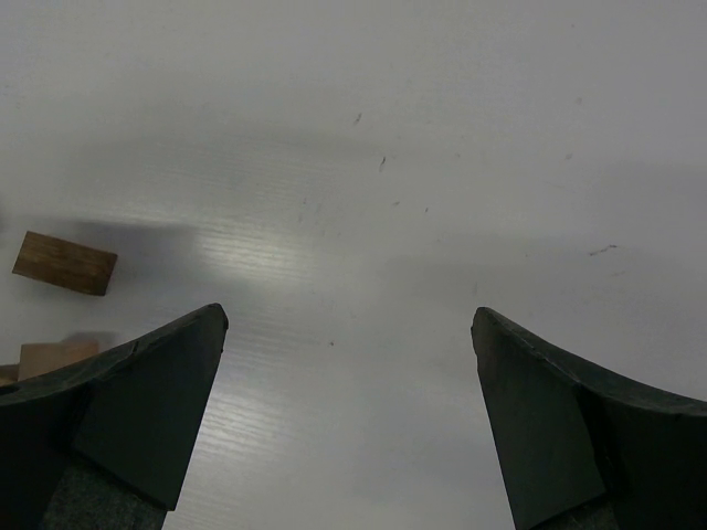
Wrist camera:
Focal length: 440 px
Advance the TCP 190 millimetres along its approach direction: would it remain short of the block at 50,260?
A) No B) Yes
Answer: A
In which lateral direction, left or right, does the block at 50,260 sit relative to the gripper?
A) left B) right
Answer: A
